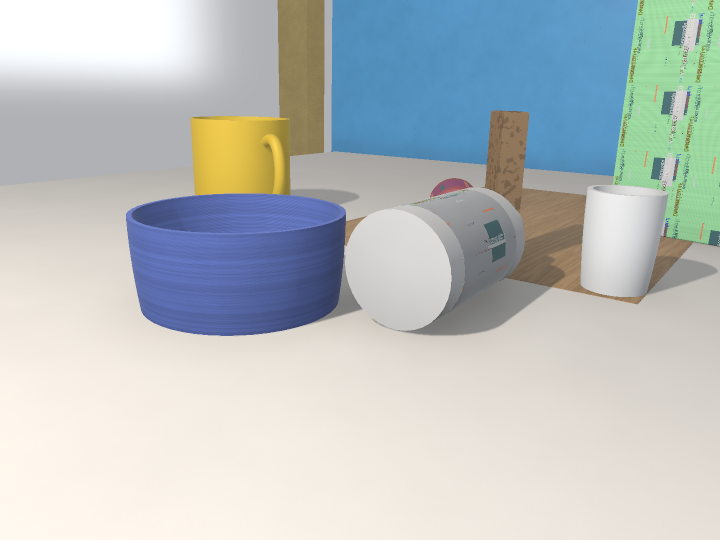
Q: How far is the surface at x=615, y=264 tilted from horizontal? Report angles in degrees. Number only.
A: 86
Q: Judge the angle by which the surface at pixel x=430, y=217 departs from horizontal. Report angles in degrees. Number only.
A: 26
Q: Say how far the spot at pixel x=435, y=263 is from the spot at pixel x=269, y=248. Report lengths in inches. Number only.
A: 3.2
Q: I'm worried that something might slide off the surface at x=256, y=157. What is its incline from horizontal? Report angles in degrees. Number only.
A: 90
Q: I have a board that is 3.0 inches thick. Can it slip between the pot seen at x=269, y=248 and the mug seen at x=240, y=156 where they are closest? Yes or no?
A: yes
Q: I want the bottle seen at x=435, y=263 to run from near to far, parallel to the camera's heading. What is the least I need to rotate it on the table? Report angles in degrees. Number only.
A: 35
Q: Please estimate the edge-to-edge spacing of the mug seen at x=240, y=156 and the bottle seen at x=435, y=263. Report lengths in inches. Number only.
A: 7.0
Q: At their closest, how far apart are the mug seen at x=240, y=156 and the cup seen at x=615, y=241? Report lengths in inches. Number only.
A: 10.0
